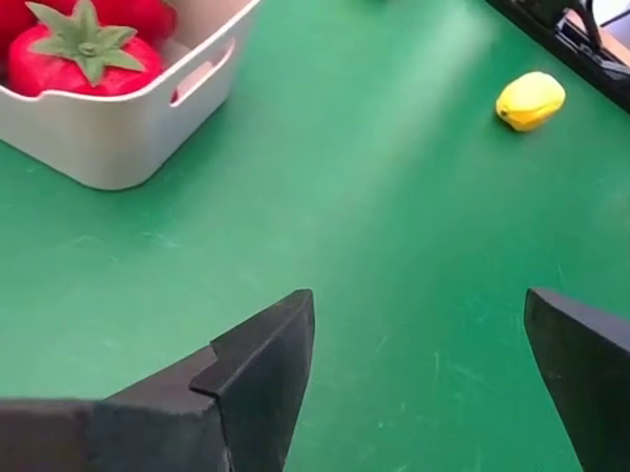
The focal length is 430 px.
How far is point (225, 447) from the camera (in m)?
0.062
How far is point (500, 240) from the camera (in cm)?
34.0
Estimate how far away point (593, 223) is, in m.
0.405
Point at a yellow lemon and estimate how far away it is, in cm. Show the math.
Position in the image: (530, 98)
Opposite edges: (507, 122), (552, 78)
Apparent size = sqrt((552 - 507)**2 + (122 - 78)**2) = 63 px
Real size ~ 5.9 cm
Distance = focal length * real size / apparent size = 430 * 5.9 / 63 = 40.3 cm
